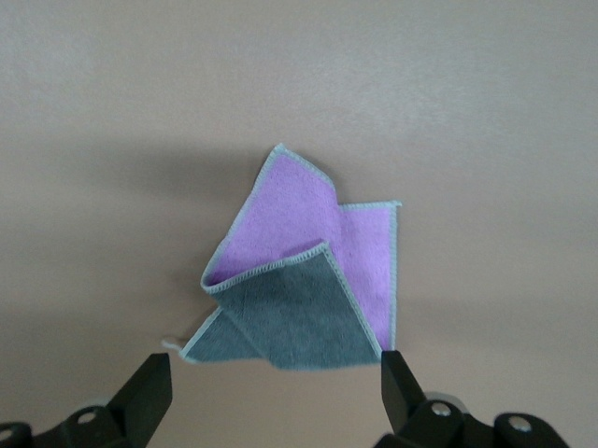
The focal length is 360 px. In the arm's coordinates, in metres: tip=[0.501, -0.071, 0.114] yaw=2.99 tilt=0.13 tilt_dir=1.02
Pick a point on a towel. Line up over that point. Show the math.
Towel: at (300, 277)
Where the gripper would land: (291, 274)
Offset right in the image ≈ 0.006 m
Offset up in the image ≈ -0.002 m
Image right, in the arm's axes = (cos(yaw), sin(yaw)) = (cos(2.99), sin(2.99)) = (-0.989, 0.151)
Image up, in the arm's axes = (-sin(yaw), cos(yaw)) = (-0.151, -0.989)
Move = offset right × image right + offset up × image up = 0.006 × (-0.989, 0.151) + (-0.002) × (-0.151, -0.989) = (-0.006, 0.003) m
Target = tip + move = (0.501, -0.071) + (-0.006, 0.003) = (0.495, -0.068) m
Length of the move = √((-0.006)² + 0.003²) = 0.007 m
Lined up already (within 0.02 m)? 0.007 < 0.02, so yes
